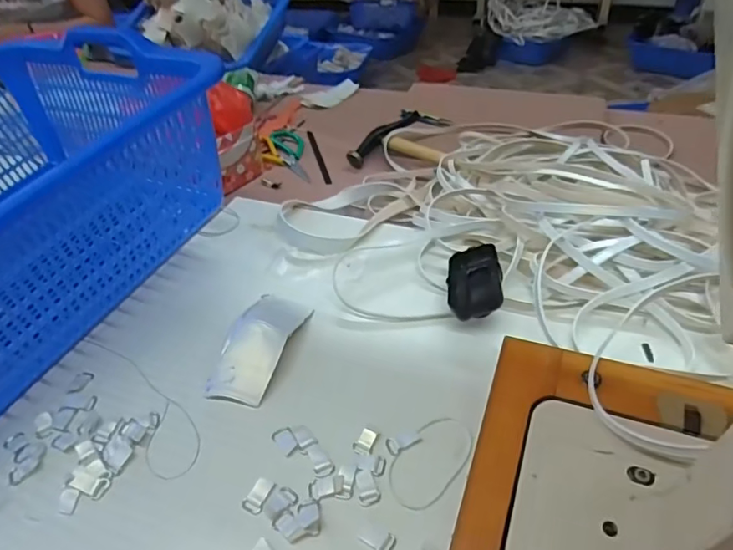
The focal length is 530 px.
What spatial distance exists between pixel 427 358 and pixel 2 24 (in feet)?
5.570

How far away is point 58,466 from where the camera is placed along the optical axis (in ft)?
1.421

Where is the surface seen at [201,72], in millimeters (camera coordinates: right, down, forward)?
(-158, -194, 511)

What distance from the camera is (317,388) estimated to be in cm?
47.7

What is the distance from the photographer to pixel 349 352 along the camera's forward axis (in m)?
0.508

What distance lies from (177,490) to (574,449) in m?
0.304

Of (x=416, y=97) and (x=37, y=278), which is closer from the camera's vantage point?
(x=37, y=278)

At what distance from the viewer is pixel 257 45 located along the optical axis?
4.491ft

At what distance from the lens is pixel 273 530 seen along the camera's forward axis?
0.383 meters

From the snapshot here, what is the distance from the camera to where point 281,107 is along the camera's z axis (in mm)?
1162

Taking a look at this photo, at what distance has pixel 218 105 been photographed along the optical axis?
2.776ft

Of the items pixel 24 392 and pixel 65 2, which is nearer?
pixel 24 392

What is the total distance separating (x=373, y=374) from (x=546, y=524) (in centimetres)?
18.5

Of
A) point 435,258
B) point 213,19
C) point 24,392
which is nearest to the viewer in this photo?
point 24,392

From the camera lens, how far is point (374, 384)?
18.78 inches

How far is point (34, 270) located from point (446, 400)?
356mm

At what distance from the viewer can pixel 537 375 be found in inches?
17.43

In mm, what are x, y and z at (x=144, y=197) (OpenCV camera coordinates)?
(-209, -73, 501)

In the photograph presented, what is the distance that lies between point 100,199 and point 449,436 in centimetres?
35.8

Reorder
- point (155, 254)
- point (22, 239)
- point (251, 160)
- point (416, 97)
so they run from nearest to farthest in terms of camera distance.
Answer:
point (22, 239) → point (155, 254) → point (251, 160) → point (416, 97)

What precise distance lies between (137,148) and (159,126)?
0.097ft

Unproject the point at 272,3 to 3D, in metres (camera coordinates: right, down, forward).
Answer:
(-0.248, -0.719, 1.415)

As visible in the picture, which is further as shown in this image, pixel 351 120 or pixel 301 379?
pixel 351 120
